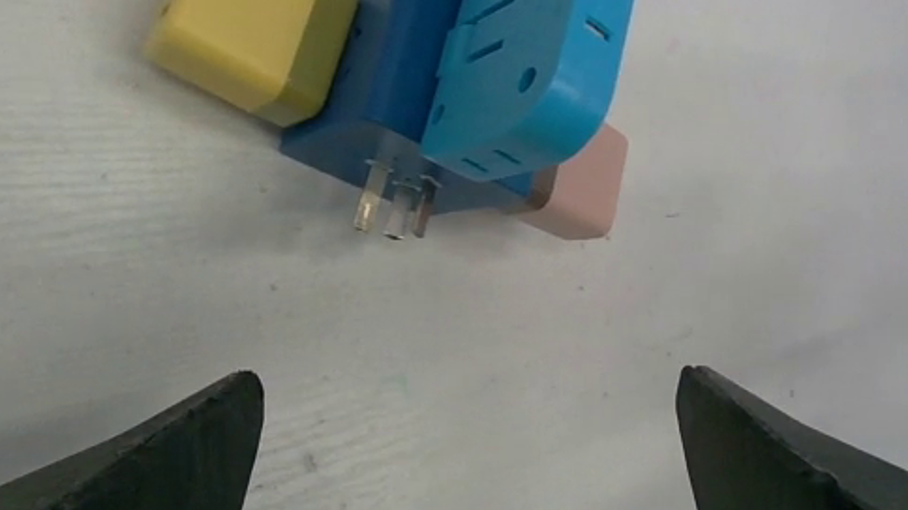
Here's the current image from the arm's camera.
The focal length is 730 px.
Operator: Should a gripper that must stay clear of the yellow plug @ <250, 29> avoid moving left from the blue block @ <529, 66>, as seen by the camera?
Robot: Yes
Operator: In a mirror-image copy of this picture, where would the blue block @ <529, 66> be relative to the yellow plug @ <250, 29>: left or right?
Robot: Left
